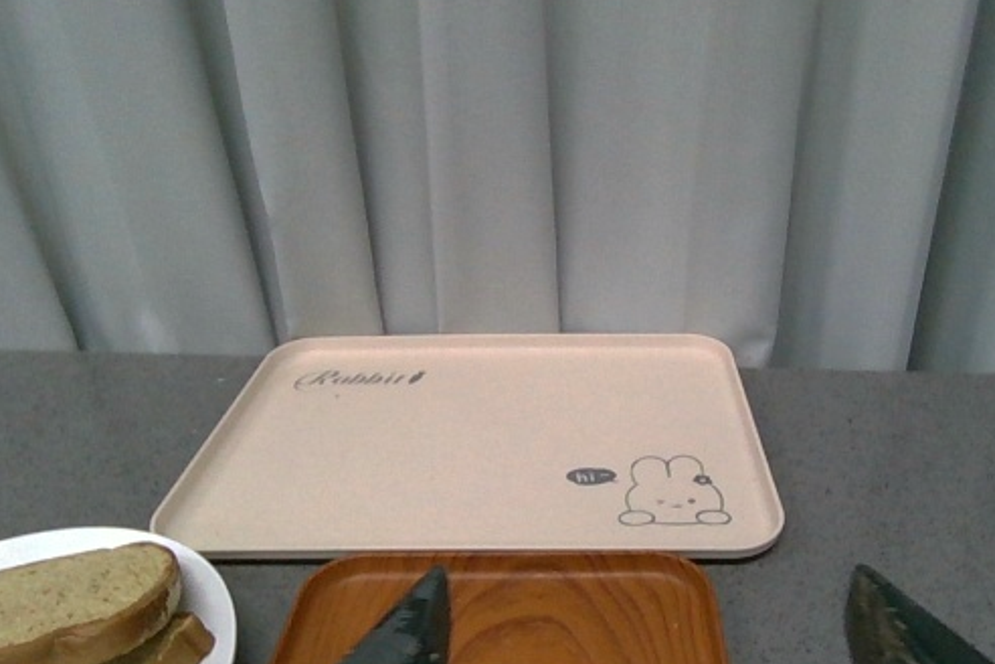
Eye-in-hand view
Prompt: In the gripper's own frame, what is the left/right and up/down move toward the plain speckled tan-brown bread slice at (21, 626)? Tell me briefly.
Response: It's 22.8 cm to the left and 16.8 cm down.

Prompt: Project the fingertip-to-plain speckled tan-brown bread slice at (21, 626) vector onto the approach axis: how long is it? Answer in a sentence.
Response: The fingertips would come level with the plain speckled tan-brown bread slice at (21, 626) after a forward move of 15.6 cm.

